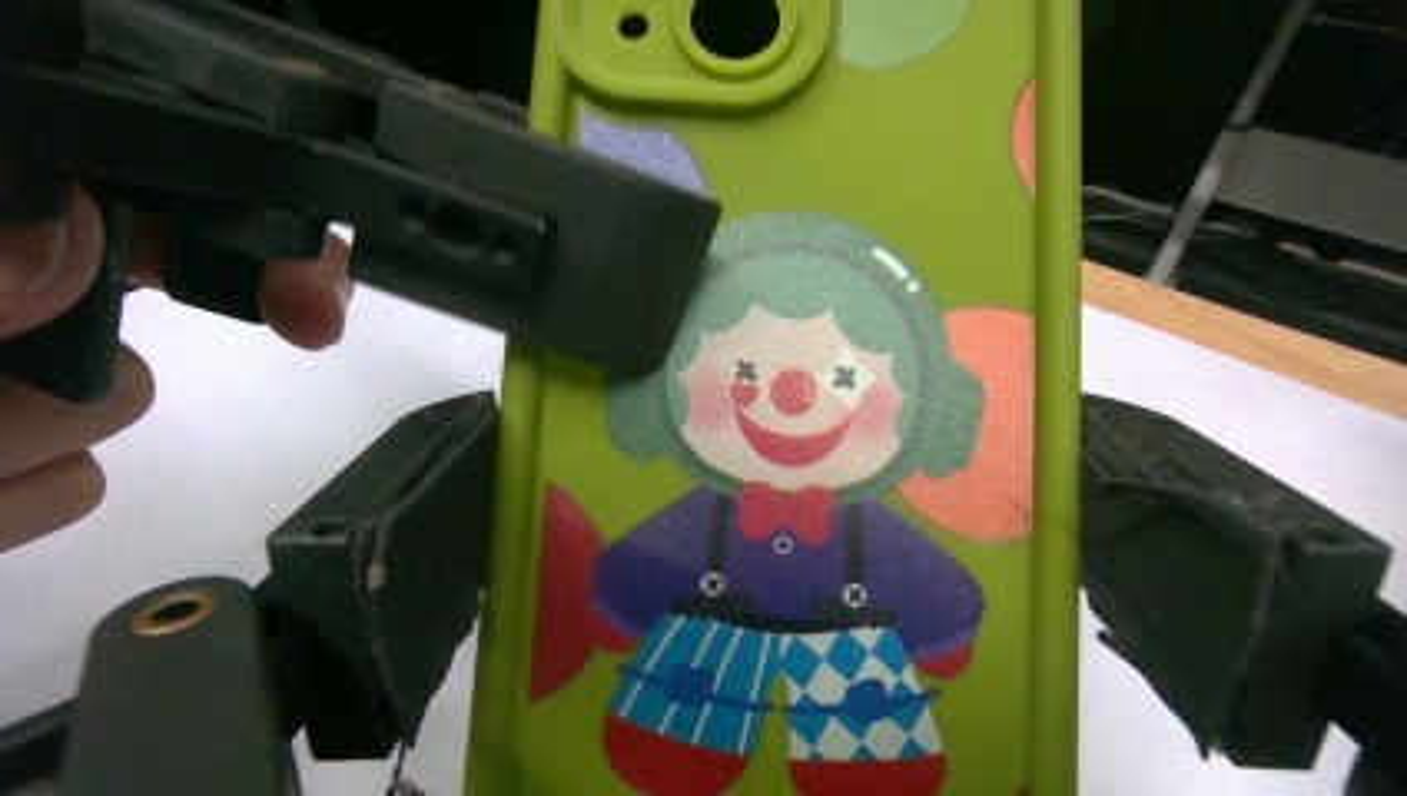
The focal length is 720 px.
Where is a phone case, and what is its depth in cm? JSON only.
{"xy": [778, 605], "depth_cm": 8.0}
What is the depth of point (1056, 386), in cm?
8.0
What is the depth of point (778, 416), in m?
0.083
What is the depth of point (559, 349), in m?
0.089
